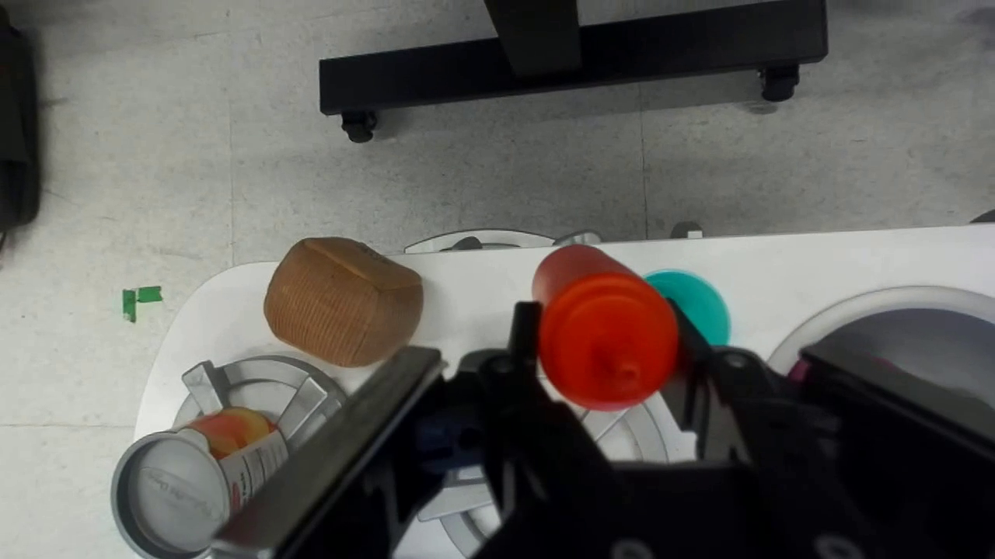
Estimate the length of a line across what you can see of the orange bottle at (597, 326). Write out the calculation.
True size: about 3.4 cm
Edge pixels: (539, 332), (675, 319)
Size in pixels = sqrt((675 - 539)^2 + (332 - 319)^2) = 137 px
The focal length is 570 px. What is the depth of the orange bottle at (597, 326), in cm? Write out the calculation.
Depth = focal length * true size / size in pixels = 570 * 3.4 / 137 = 14.1 cm
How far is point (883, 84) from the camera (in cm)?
72.0
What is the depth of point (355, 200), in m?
0.842
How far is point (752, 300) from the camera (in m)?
0.304
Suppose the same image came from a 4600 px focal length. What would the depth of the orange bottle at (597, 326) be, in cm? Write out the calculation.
Depth = focal length * true size / size in pixels = 4600 * 3.4 / 137 = 114.2 cm
